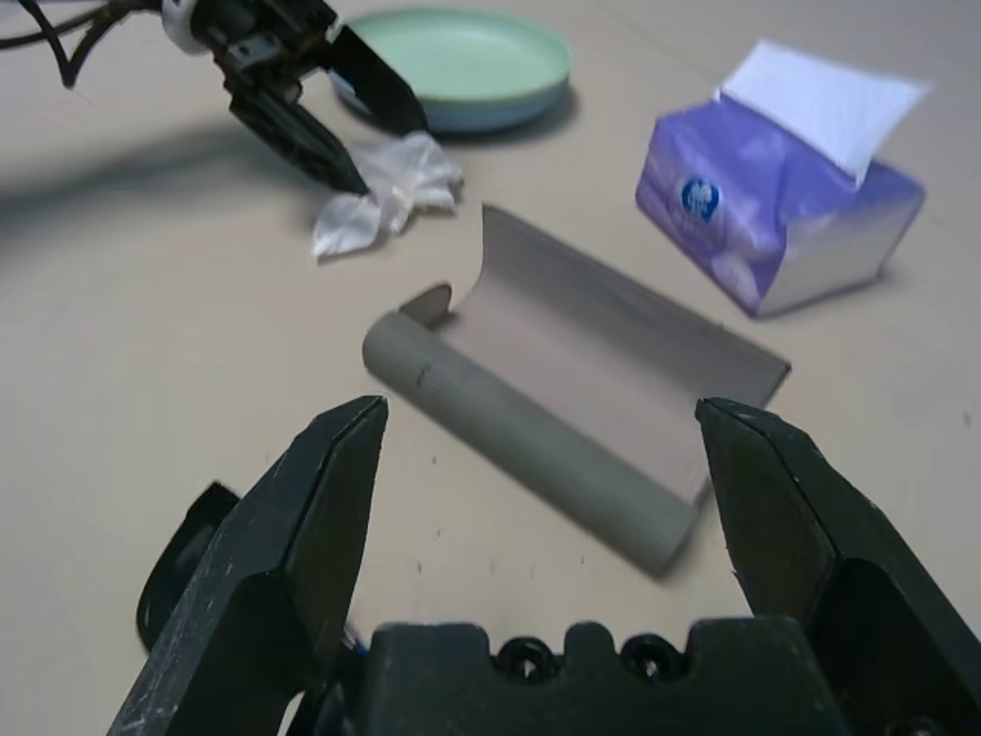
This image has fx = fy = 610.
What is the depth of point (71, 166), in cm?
35.5
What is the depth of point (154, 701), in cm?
6.1
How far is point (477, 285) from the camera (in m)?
0.308
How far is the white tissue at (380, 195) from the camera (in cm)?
36.6
